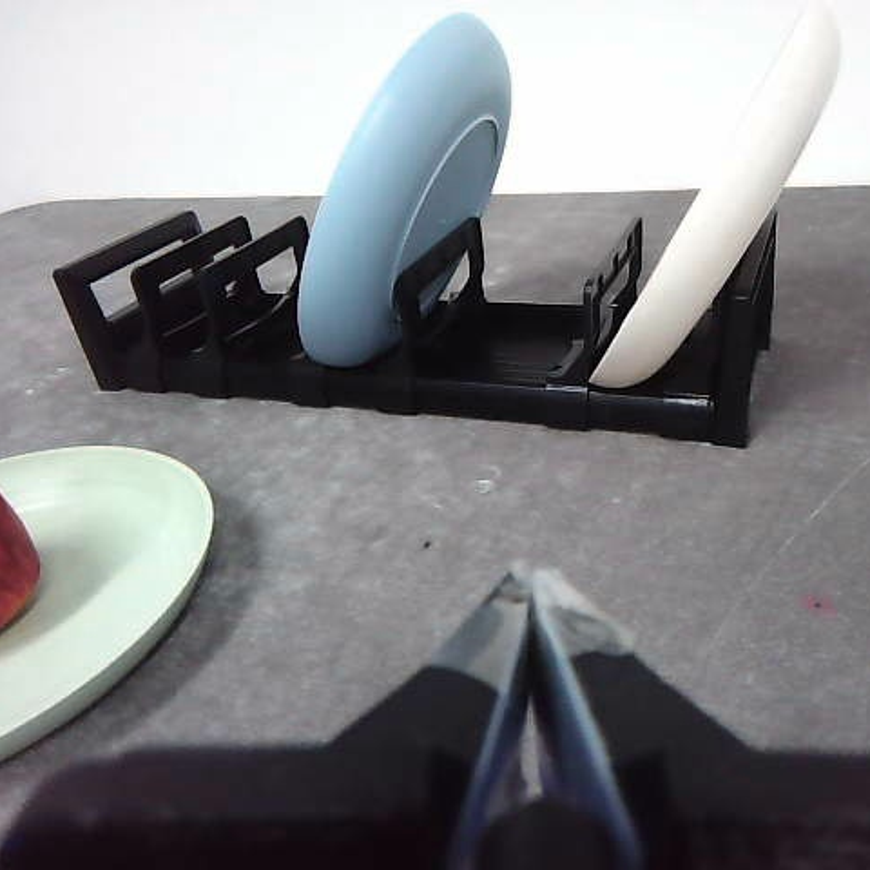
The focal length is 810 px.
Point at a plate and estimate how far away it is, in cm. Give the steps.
Position in the image: (415, 173)
Opposite edges: (315, 360), (492, 35)
Size in pixels = √((492 − 315)² + (360 − 35)²) = 370 px
Actual size ≈ 18.4 cm
Distance = focal length × actual size ÷ size in pixels = 810 × 18.4 ÷ 370 = 40.3 cm
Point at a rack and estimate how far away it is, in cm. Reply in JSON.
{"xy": [185, 339], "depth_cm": 51.8}
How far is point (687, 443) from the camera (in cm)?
40.0
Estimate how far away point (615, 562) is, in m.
0.33
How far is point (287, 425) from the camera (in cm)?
45.8
